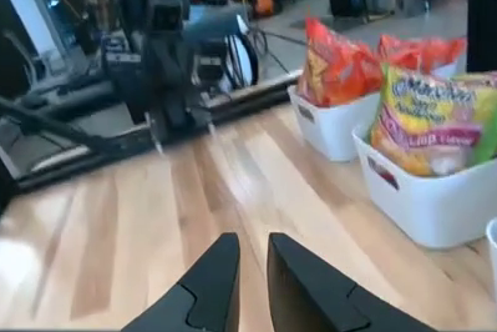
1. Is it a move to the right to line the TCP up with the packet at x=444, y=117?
yep
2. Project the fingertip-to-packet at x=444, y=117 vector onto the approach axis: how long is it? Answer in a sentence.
Along the tool axis, the packet at x=444, y=117 sits beyond the tool tip by 23.6 cm.
